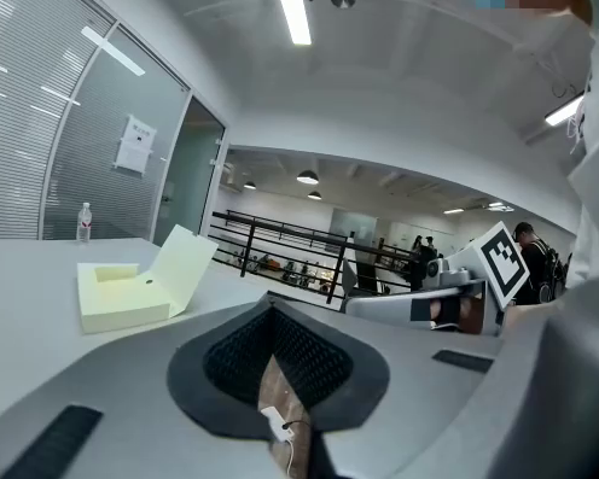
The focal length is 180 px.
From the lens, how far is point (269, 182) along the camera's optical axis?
204.90 inches

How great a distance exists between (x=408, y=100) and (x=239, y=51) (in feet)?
8.527

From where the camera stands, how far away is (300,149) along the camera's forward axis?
231.1cm

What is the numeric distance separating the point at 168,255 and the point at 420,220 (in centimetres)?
678.6

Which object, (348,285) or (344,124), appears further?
(344,124)

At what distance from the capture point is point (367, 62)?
1942mm

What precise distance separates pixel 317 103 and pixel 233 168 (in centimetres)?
352.2

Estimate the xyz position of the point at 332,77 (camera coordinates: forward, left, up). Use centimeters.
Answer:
(218.6, -60.6, 245.8)

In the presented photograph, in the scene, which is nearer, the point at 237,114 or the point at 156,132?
the point at 156,132

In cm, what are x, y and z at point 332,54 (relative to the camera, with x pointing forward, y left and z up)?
(189.3, -60.1, 265.7)

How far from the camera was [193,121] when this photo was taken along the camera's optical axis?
5.658 feet

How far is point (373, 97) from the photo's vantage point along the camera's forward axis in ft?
6.987

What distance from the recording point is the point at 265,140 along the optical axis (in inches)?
92.96

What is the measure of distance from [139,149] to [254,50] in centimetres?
229.8

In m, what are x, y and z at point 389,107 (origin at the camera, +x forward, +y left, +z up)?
(2.114, -1.351, 1.809)

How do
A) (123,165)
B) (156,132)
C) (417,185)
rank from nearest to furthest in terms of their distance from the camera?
(123,165)
(156,132)
(417,185)

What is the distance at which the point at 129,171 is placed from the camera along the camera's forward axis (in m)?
1.096

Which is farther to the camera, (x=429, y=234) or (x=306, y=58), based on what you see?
(x=429, y=234)

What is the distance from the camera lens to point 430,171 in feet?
6.905

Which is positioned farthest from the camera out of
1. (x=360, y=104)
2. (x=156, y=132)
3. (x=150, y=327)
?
(x=360, y=104)

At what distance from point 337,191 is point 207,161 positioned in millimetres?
4110

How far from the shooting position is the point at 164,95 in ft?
3.678

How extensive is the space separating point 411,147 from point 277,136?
73.45 inches
